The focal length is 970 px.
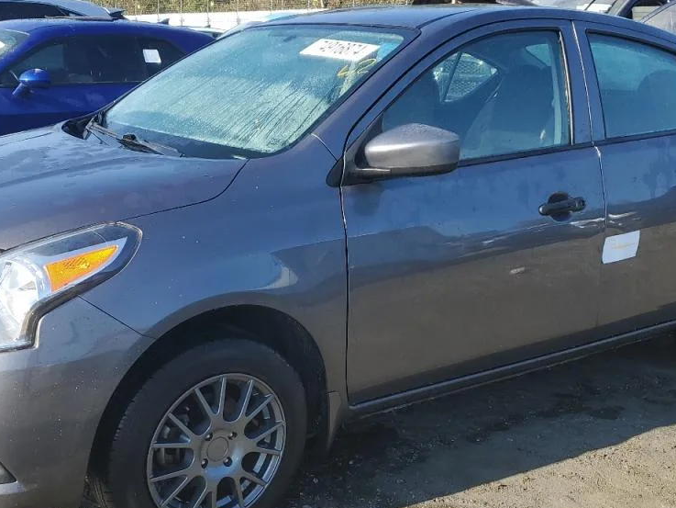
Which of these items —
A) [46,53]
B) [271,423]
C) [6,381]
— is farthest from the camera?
[46,53]

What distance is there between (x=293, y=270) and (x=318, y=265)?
9 cm

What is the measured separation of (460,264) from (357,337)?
19.0 inches

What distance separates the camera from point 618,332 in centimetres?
401

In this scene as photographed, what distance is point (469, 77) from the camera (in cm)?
357

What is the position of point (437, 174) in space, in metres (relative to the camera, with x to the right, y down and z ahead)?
(0.33, -0.27, 3.29)

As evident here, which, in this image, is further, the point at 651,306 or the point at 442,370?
the point at 651,306

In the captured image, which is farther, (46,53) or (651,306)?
(46,53)

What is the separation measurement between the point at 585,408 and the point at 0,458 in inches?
103

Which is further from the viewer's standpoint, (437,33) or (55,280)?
(437,33)

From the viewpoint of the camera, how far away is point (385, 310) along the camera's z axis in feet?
10.4

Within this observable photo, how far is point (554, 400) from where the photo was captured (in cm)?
429

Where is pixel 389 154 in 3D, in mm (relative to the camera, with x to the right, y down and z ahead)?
(161, -311, 3065)

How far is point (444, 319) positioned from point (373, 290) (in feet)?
1.15

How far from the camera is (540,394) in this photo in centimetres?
436

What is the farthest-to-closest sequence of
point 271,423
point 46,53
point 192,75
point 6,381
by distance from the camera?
1. point 46,53
2. point 192,75
3. point 271,423
4. point 6,381

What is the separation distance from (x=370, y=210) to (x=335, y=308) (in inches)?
13.5

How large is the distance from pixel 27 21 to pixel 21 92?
1069 mm

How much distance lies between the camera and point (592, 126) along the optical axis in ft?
12.6

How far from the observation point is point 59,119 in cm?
704

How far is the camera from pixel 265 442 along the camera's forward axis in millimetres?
2986

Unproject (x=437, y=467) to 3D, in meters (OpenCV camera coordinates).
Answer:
(0.37, 0.79, 3.59)

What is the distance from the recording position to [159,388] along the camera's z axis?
8.77 ft
